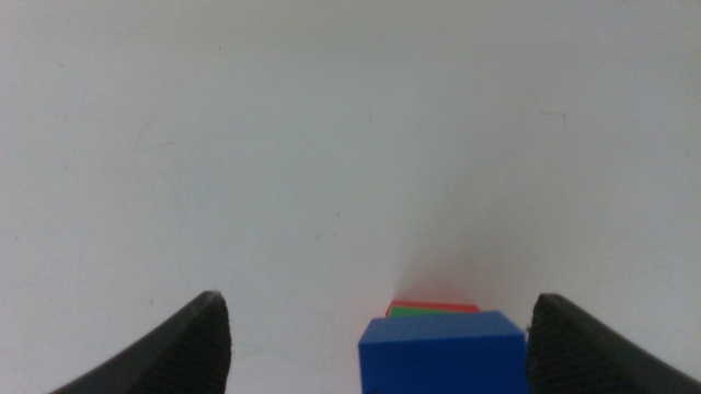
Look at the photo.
- Could you estimate how far the blue cube @ (440, 350) is from the camera? Answer in a sentence.
- From where the picture was taken, the blue cube @ (440, 350) is about 16.2 centimetres away.
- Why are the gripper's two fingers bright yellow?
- The gripper's two fingers aren't bright yellow; they are dark, nearly black.
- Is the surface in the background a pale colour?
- Yes, the background surface is pale, with a few small dark marks on it.
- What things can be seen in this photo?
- A blue block, a green object and a red object partly hidden behind it, two dark gripper fingers and a pale surface are in view.
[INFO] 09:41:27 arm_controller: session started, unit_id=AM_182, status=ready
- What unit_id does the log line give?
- The log line gives the unit_id as AM_182.
